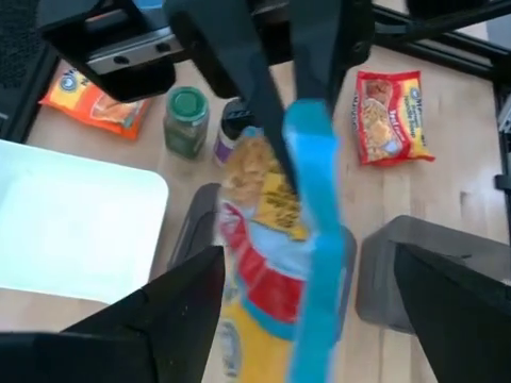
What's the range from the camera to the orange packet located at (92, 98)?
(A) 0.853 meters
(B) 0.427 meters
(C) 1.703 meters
(B) 0.427 meters

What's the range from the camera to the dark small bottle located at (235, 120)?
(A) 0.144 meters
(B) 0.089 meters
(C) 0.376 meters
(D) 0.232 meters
(C) 0.376 meters

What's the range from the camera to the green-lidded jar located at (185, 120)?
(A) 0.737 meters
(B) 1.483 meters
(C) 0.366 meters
(C) 0.366 meters

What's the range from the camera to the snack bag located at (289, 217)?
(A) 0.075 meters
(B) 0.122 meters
(B) 0.122 meters

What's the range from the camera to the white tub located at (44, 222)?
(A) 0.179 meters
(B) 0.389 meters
(B) 0.389 meters

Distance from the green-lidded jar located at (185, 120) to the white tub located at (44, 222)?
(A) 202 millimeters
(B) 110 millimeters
(A) 202 millimeters

